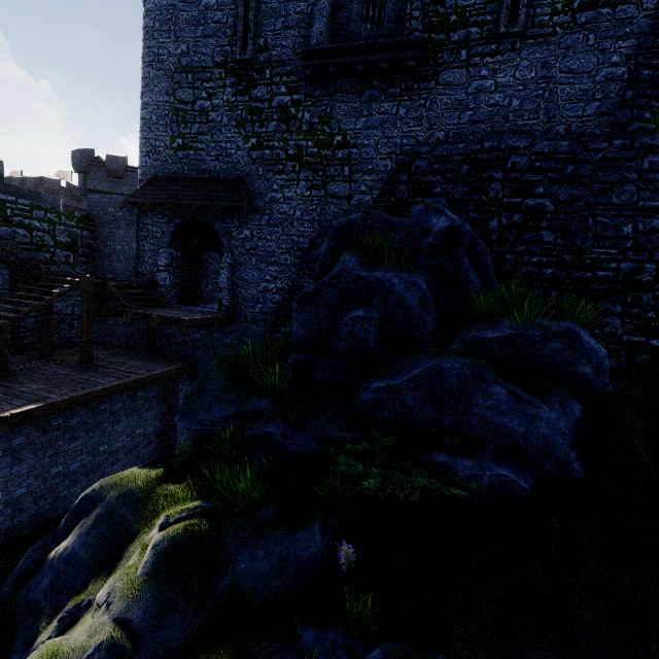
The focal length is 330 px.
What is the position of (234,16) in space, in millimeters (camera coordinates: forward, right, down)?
(12734, -3681, -12078)

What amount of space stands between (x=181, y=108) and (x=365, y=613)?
17.5 metres

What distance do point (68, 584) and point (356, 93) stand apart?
610 inches

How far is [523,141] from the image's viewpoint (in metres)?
10.1

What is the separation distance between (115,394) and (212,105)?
1172 cm

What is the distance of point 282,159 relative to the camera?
1271 centimetres

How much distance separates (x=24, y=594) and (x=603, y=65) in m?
19.6

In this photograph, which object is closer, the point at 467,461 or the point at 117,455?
the point at 467,461

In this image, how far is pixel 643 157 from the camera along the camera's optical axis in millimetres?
9297

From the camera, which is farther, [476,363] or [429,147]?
[429,147]

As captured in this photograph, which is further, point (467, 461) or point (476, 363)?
point (476, 363)

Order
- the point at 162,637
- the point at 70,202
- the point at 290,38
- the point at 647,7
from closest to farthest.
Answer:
the point at 162,637, the point at 647,7, the point at 290,38, the point at 70,202

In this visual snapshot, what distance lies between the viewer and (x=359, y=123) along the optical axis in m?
11.8

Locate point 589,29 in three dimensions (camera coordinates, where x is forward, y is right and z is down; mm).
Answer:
(9680, 7638, -8818)

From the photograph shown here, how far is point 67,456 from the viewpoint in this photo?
33.6 feet

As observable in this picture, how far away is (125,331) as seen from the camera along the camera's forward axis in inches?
613

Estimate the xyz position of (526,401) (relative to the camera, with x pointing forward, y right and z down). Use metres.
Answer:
(6.19, 3.70, 1.34)

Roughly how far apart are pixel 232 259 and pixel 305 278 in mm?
3529

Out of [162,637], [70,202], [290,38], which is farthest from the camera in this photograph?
[70,202]

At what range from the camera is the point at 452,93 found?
35.6 feet

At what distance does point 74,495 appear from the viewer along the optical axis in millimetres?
10648

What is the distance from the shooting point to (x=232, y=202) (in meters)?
12.7

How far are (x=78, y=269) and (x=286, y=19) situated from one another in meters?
13.5
